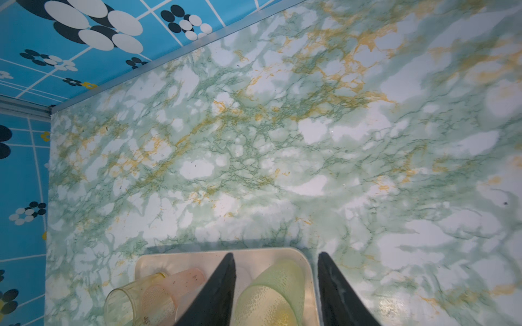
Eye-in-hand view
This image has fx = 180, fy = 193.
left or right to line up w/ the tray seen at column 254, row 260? Going by the photo, left.
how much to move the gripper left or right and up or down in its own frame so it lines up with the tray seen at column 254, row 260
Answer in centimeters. It's 3.3 centimeters left and 20.0 centimeters down in the gripper's frame.
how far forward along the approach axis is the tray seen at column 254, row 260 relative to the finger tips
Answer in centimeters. Something like 14.2 centimeters.
